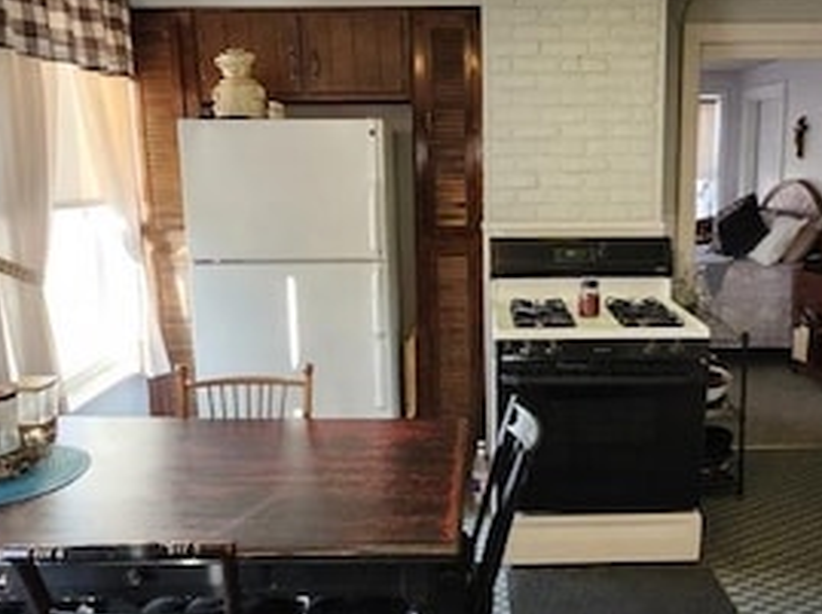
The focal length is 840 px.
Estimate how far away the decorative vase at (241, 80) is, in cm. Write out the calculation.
Edges: (239, 47), (239, 118)
Real size ≈ 30.2 cm
Size in the image = 118 − 47 = 71 px
Depth = focal length × real size ÷ size in the image = 840 × 30.2 ÷ 71 = 357.3 cm
